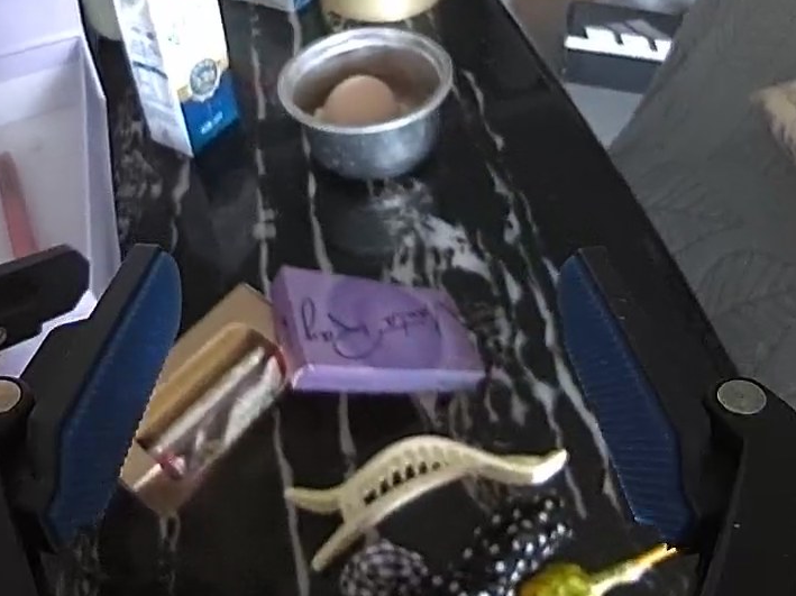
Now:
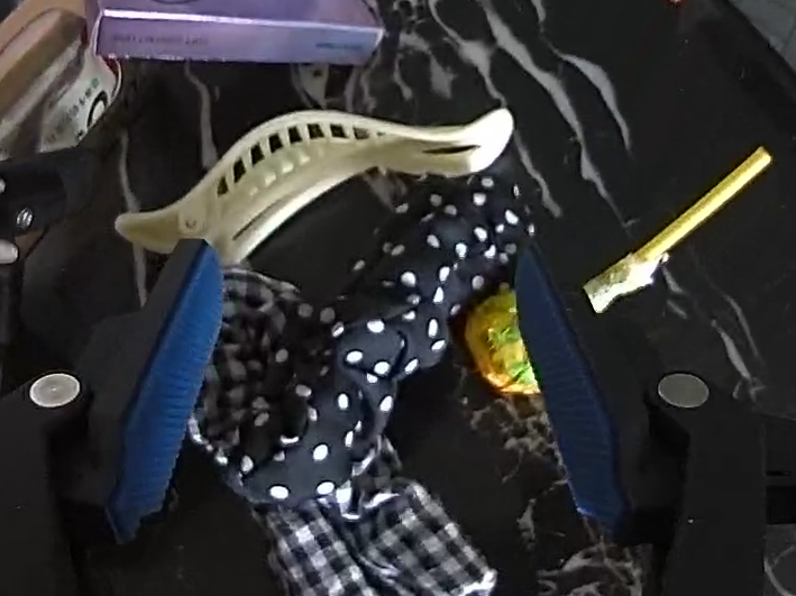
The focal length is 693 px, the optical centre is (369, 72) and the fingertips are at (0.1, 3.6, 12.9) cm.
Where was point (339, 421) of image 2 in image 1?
out of view
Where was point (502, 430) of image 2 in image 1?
out of view
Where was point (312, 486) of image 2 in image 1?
out of view
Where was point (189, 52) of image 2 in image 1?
[354, 387]
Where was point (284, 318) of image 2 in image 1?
[419, 579]
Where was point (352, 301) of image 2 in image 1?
[466, 577]
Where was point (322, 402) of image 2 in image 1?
out of view
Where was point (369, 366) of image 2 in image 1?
out of view
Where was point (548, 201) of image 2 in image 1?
[579, 508]
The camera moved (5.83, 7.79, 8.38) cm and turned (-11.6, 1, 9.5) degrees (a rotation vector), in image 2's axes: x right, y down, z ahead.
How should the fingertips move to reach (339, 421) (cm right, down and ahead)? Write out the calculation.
Match in image 1: out of view, so can't triangulate
Estimated depth ~ 12.0 cm
Right of the camera ~ -0.6 cm
Down from the camera ~ 6.7 cm
From the fingertips = (right, down, depth) - fingertips = (-0.6, 6.7, 12.0) - (0.1, 3.6, 12.9) = (-0.7, 3.1, -0.9) cm
Would the fingertips close on that exact spot? no
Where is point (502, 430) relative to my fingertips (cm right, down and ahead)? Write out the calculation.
Match in image 1: out of view, so can't triangulate
Estimated depth ~ 14.6 cm
Right of the camera ~ 3.1 cm
Down from the camera ~ 8.5 cm
From the fingertips = (right, down, depth) - fingertips = (3.1, 8.5, 14.6) - (0.1, 3.6, 12.9) = (3.0, 4.9, 1.7) cm
Would the fingertips close on that exact spot? no
